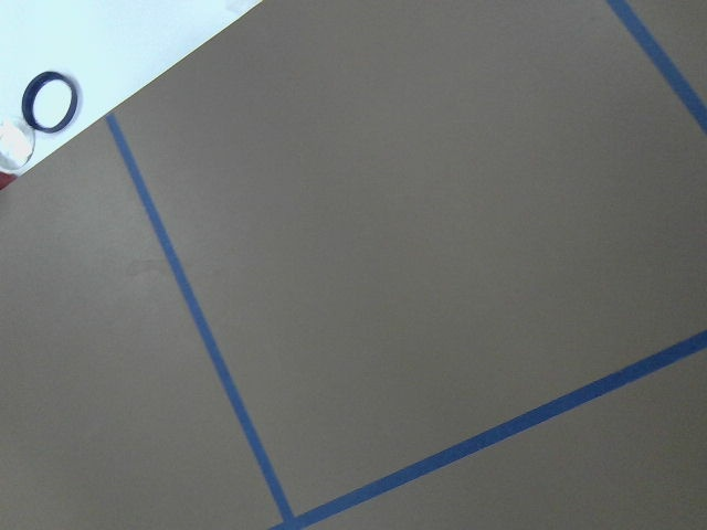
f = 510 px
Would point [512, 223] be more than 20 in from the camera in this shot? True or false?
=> False.
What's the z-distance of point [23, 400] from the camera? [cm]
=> 47.5 cm.
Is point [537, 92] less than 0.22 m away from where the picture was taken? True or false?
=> False.
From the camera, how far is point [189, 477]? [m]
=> 0.424 m.
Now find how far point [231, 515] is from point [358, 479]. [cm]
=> 11.2 cm.
